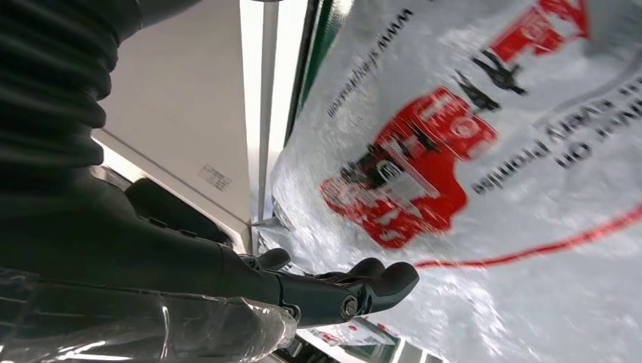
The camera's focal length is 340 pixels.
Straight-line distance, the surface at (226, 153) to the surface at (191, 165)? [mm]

They're about 76 mm apart.

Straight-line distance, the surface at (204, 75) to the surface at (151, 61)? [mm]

They're about 122 mm apart.

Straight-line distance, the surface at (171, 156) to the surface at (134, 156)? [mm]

They're about 71 mm apart.

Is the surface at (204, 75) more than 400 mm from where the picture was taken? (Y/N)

Y

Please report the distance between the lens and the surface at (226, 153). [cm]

Close to 71.9 cm.

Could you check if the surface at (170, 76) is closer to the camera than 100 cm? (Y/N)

Y

